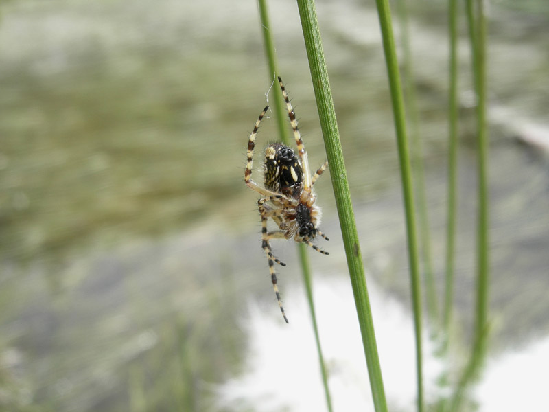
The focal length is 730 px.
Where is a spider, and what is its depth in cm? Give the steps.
Pixel: (285, 192)
Edges: (279, 77), (287, 322)
Span in pixels = √((287 - 279)² + (322 - 77)²) = 245 px
Real span ≈ 2.5 cm
Distance = focal length · real span / span in pixels = 730 · 2.5 / 245 = 7.4 cm
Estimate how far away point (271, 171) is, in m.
0.074
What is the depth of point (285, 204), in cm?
7.6
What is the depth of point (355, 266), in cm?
5.3
